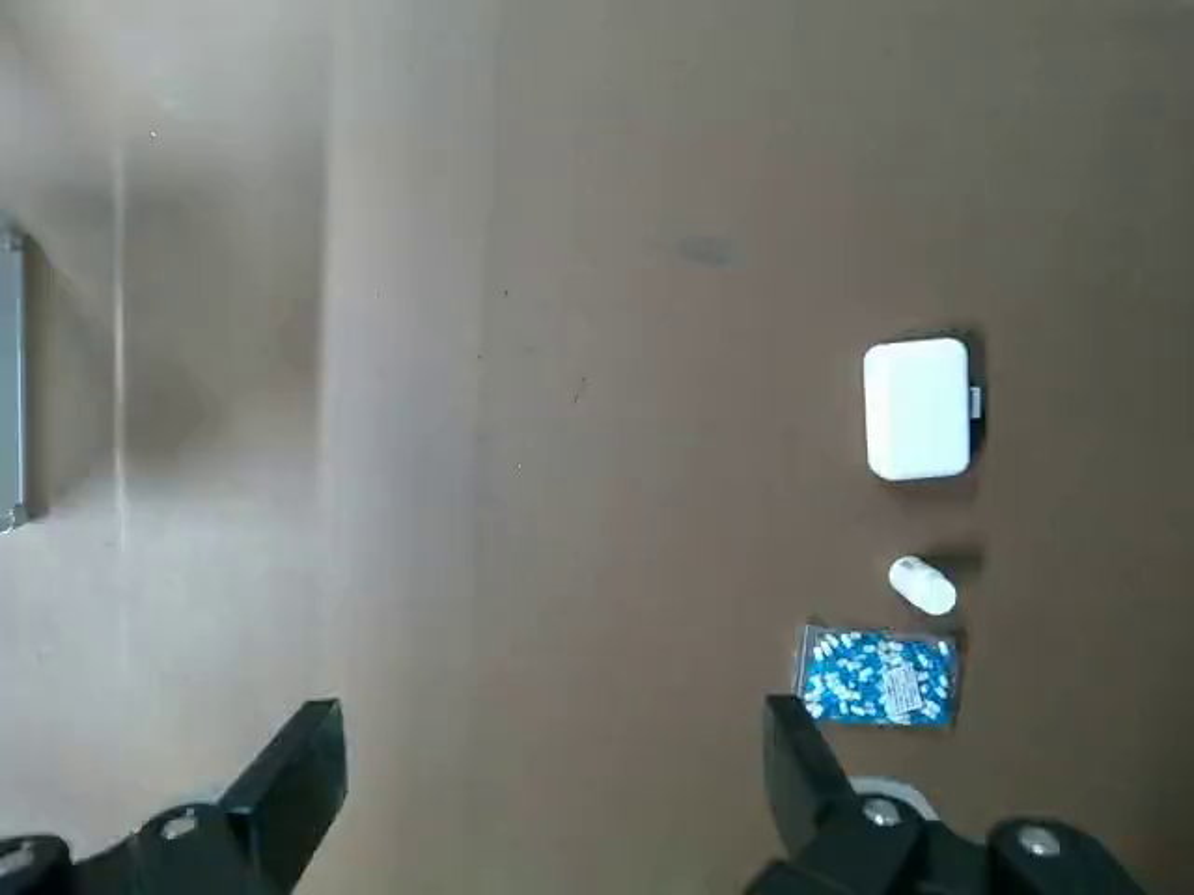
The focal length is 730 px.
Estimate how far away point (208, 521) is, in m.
0.602
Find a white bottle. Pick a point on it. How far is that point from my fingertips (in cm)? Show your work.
Where the fingertips would meet: pixel (559, 703), depth ≈ 15.6 cm
White bottle: pixel (918, 582), depth ≈ 57.6 cm
Forward = object depth - fingertip depth = 57.6 - 15.6 = 42.0 cm
Right of the fingertips ≈ 26.4 cm
Down from the fingertips ≈ 5.1 cm
Straight-line distance = √(forward² + right² + down²) = √(42.0² + 26.4² + 5.1²) = 49.9 cm
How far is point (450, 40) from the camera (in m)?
0.550
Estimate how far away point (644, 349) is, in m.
0.584
